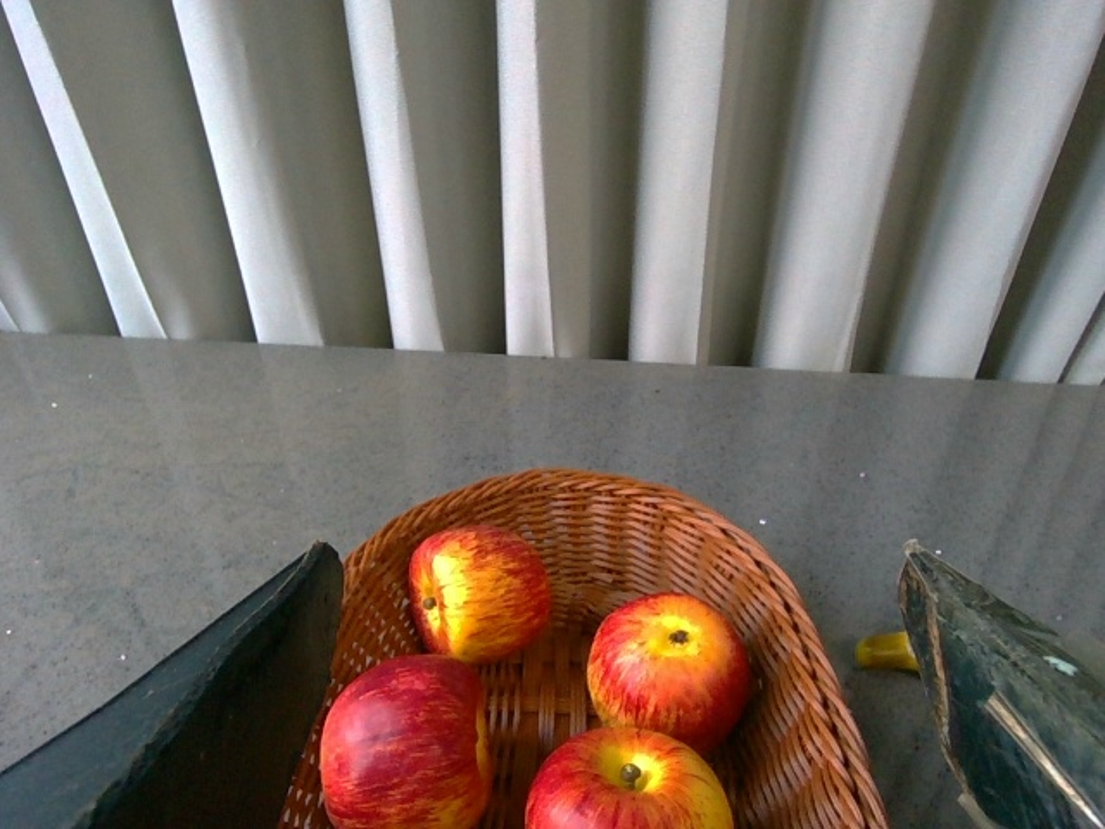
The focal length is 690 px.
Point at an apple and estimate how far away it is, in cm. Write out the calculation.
Position in the image: (404, 760)
Opposite edges: (322, 741), (486, 741)
Apparent size = 486 - 322 = 164 px
Physical size ≈ 5.9 cm
Depth = focal length · physical size / apparent size = 690 · 5.9 / 164 = 24.8 cm
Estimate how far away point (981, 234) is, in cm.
58.4
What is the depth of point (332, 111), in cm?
61.1
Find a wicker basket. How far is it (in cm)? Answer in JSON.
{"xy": [615, 539], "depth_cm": 39.7}
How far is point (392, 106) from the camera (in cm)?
55.7
